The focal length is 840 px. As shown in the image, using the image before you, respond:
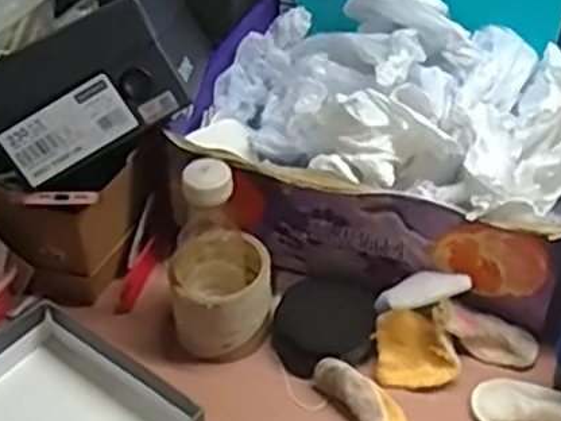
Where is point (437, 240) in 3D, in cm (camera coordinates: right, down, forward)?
(14.2, 2.6, 74.7)

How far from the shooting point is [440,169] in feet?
2.67

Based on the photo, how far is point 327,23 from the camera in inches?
38.55

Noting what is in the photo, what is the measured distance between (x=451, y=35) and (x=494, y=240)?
0.24 metres

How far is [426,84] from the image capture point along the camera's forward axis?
83.0 cm

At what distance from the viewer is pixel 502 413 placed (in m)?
0.72

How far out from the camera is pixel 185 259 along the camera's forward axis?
78.0 centimetres

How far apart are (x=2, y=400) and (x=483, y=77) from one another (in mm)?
535

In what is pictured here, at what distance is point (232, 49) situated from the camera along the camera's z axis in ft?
2.96

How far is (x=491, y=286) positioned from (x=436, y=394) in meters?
0.11

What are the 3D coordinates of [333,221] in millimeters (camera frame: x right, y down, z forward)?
(51, 9, 784)

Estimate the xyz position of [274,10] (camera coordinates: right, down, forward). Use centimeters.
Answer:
(-0.6, -24.1, 98.6)

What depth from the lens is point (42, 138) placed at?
2.276 feet

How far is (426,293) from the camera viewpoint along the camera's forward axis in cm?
73.3

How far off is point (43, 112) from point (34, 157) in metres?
0.04

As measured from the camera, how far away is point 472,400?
734mm
